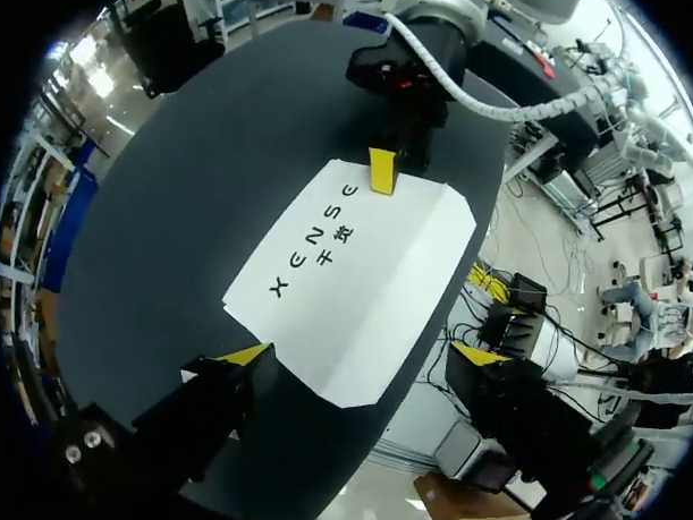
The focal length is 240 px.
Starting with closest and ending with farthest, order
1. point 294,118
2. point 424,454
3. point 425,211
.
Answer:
point 425,211 < point 294,118 < point 424,454

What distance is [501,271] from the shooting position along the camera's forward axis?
106.3cm

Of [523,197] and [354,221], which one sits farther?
[523,197]

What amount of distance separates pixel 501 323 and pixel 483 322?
100mm

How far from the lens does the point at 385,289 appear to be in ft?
0.536

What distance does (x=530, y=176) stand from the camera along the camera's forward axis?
1.158 metres

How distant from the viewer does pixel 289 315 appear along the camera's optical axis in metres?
0.181

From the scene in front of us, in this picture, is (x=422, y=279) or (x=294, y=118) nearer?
(x=422, y=279)

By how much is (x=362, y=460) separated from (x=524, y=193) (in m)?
1.673

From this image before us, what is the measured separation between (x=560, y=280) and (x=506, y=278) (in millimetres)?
557

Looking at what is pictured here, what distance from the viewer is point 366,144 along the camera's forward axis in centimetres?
31.1

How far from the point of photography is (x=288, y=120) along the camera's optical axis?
0.318 meters

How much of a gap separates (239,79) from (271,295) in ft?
1.481

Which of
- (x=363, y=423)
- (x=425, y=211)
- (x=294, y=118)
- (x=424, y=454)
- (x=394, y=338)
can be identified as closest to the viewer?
(x=394, y=338)

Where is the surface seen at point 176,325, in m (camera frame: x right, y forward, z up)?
(-0.224, 0.245, -0.083)

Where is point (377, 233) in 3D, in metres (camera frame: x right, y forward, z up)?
(0.024, 0.186, 0.020)

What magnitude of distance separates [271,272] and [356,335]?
98mm

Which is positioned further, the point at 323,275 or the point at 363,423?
the point at 363,423

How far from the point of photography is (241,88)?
33.8 cm

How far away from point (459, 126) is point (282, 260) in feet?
1.204

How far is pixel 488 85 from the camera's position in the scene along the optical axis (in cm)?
38.9

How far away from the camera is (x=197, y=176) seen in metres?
0.292

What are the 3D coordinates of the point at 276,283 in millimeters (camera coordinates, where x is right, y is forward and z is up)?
(-61, 200, -20)
